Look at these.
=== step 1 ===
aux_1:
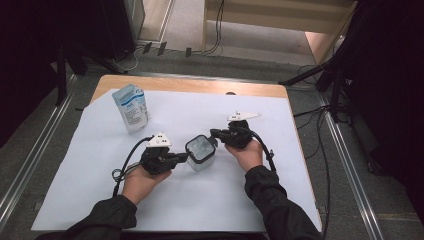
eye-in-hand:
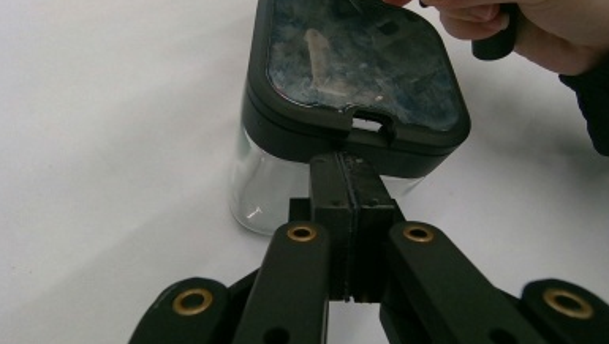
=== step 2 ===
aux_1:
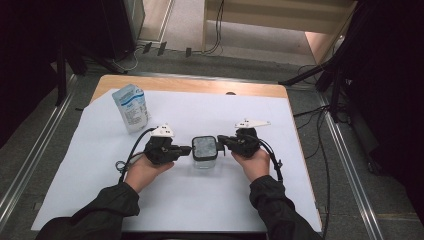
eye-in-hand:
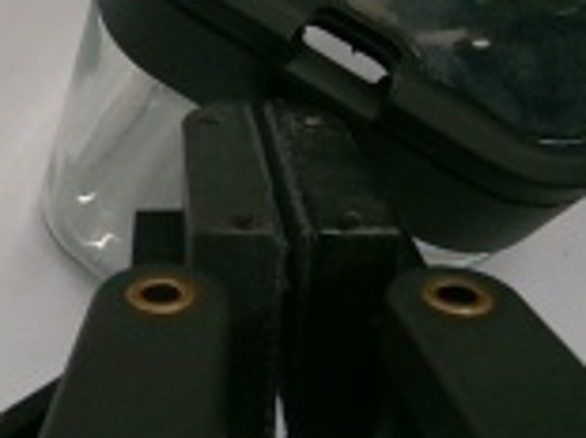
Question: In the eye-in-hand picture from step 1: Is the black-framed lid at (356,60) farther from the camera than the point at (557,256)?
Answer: No

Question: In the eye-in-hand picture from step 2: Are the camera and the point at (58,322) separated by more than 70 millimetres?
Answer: Yes

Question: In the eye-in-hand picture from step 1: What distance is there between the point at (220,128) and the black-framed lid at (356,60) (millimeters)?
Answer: 100

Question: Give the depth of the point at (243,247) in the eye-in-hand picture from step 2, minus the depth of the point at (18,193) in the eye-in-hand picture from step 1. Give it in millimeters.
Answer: -70

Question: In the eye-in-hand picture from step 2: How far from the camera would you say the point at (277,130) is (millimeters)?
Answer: 88

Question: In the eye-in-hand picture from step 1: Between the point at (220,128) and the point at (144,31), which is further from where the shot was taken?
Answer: point at (144,31)

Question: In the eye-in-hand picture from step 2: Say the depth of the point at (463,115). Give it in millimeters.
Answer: 99

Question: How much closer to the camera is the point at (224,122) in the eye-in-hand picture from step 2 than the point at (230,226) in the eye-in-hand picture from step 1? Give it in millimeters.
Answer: 71

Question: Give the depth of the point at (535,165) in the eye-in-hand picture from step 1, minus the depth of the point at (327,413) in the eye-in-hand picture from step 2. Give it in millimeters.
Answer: 158

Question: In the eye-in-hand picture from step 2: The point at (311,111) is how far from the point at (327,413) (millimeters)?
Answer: 32

